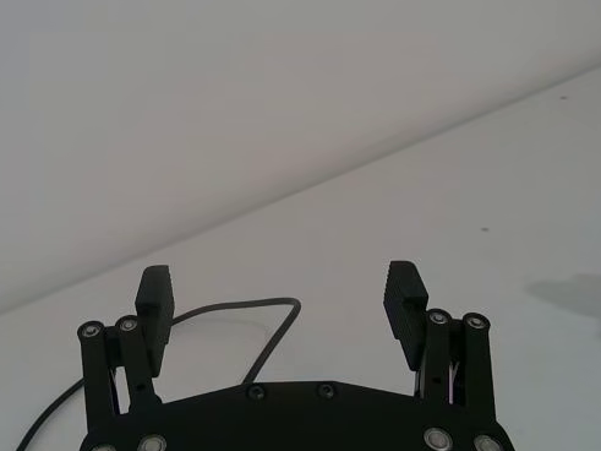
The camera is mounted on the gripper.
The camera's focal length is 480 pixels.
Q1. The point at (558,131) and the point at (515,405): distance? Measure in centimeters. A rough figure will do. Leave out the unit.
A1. 42

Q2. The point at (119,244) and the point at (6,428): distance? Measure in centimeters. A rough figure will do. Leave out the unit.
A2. 19

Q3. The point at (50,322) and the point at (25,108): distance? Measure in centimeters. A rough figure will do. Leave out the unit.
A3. 20

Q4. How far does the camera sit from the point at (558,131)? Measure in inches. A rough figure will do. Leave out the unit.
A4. 24

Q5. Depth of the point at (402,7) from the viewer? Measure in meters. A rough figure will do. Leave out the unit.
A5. 0.57

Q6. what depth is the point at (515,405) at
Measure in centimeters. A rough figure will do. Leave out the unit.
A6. 30

